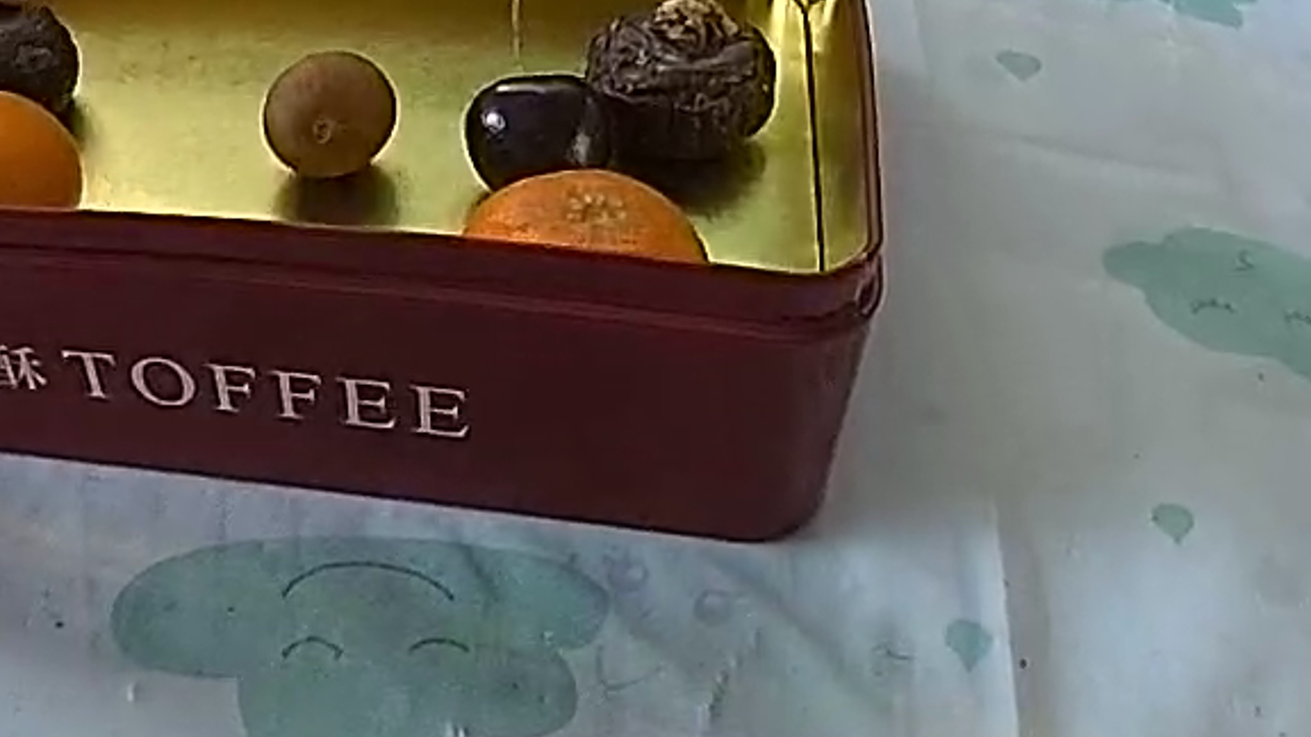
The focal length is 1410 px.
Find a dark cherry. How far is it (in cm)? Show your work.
Location: (529, 119)
Edges: (465, 139), (605, 111)
Size in pixels = sqrt((605 - 465)**2 + (139 - 111)**2) = 143 px
Real size ~ 2.7 cm
Depth = focal length * real size / size in pixels = 1410 * 2.7 / 143 = 26.6 cm
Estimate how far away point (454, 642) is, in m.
0.199
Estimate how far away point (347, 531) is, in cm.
21.2
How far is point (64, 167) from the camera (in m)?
0.234
